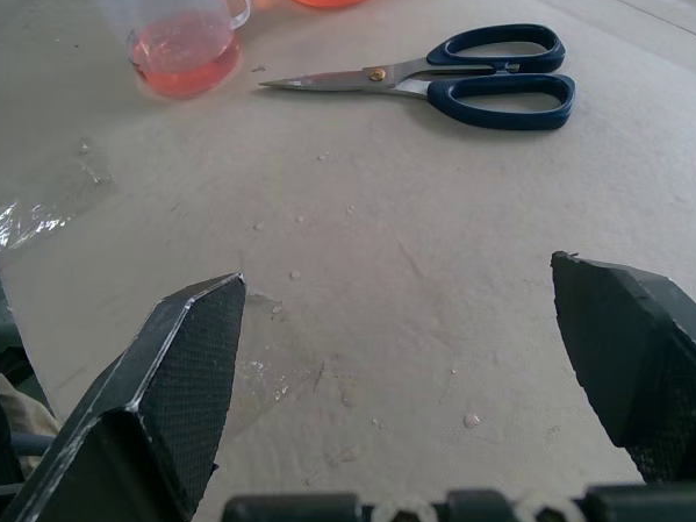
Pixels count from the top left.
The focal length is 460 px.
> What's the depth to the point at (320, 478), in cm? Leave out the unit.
15.9
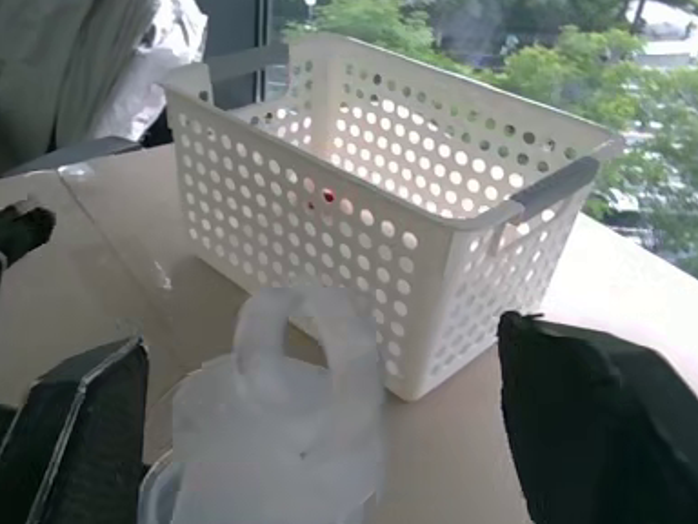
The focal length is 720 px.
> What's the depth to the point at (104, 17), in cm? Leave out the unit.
94.9
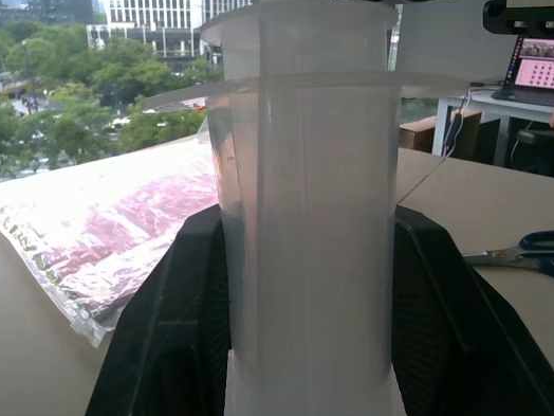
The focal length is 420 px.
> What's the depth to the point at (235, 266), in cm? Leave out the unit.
8.3
